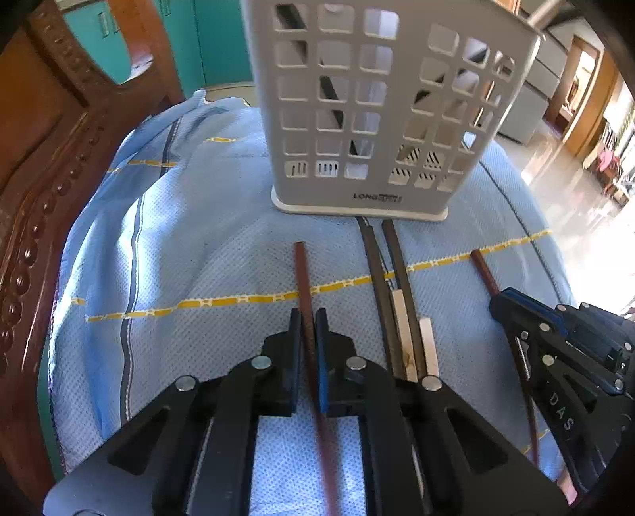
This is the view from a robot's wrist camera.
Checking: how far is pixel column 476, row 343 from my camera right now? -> ~116 mm
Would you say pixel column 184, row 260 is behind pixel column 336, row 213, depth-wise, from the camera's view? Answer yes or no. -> No
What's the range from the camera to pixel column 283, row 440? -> ~94 mm
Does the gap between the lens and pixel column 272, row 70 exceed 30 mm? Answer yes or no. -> Yes
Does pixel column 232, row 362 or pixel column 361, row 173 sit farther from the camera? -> Pixel column 361, row 173
